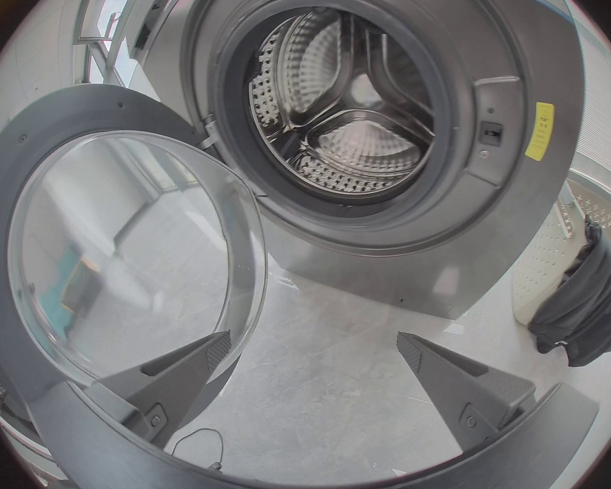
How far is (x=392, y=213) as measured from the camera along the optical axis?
8.87 inches

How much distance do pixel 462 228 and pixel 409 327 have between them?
0.346m

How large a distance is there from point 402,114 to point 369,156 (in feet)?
0.446

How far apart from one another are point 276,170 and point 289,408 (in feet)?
1.926

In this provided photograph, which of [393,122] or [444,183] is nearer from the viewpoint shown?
[444,183]

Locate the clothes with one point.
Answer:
(587, 311)

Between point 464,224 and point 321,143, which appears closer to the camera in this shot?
point 464,224

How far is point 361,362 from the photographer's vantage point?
1.326ft

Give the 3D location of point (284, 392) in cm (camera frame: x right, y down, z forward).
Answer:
(-5.9, 41.1, 40.9)

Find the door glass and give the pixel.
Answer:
(130, 256)

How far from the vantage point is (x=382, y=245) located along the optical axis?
294 millimetres

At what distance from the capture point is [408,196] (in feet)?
0.646

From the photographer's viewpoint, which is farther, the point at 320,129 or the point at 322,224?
the point at 320,129

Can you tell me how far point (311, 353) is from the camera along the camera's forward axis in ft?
1.515

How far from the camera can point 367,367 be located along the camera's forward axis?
39.1 centimetres

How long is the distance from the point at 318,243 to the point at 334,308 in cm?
25.3

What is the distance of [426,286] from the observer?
1.019ft

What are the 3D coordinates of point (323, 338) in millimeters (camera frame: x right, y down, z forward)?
(51, 272, 479)

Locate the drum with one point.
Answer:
(343, 111)

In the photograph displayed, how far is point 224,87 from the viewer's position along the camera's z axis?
0.181 meters
